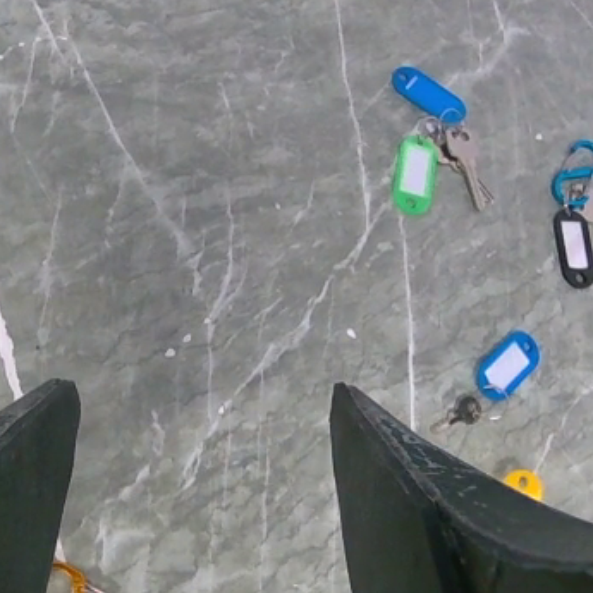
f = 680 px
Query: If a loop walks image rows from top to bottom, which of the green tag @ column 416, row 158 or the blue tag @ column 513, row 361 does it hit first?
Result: the green tag
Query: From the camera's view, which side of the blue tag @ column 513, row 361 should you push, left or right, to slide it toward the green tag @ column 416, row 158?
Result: right
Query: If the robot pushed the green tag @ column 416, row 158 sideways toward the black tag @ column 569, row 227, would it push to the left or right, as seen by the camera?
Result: right
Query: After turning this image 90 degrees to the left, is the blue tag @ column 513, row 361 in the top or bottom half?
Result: top
